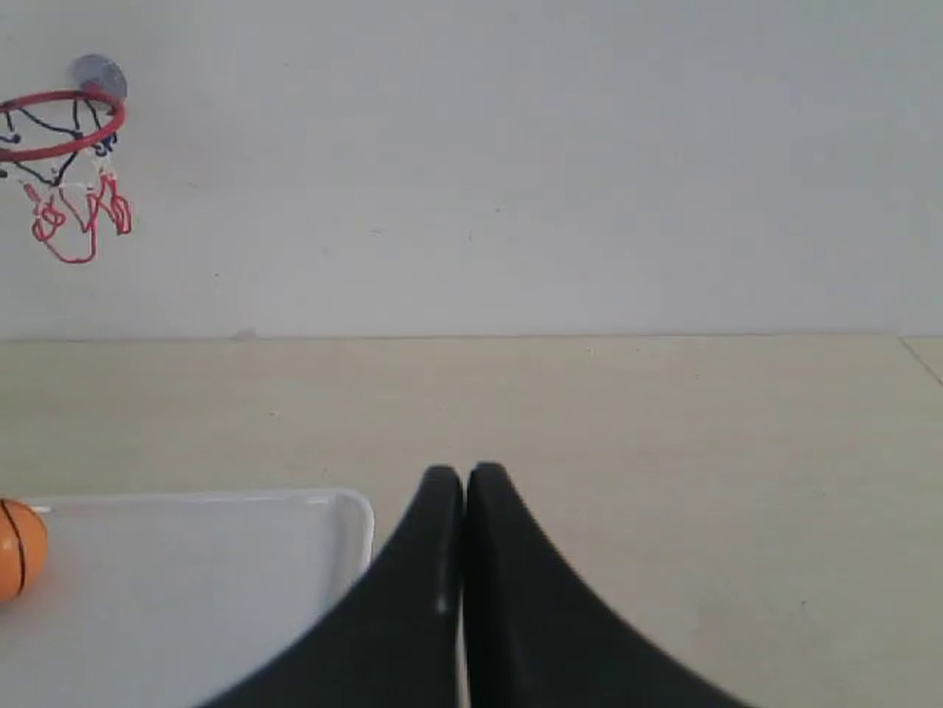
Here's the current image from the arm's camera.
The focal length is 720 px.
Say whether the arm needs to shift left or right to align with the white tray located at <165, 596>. left
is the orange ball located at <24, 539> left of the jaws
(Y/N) Y
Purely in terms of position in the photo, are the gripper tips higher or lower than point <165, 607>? higher
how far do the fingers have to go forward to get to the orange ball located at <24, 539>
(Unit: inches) about 9.8 inches
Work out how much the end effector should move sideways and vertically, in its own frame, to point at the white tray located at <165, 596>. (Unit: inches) 6.8 inches to the left and 8.9 inches down
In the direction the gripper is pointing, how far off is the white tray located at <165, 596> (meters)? about 0.245 meters
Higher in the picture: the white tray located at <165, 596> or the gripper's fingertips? the gripper's fingertips
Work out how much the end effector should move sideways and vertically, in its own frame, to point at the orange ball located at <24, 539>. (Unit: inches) 9.8 inches to the left and 7.4 inches down
